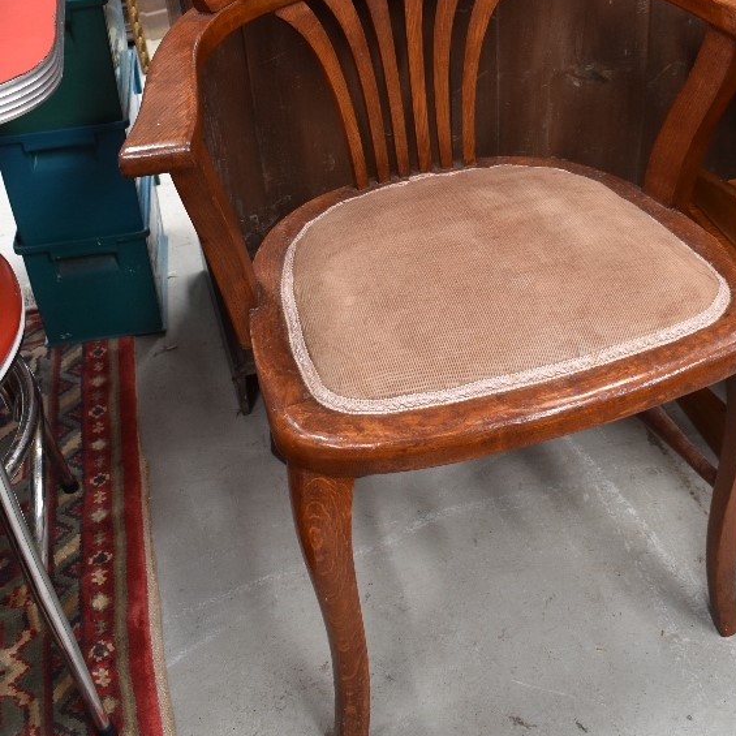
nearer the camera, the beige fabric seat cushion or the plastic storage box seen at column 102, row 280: beige fabric seat cushion
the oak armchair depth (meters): 1.29
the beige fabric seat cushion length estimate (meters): 0.37
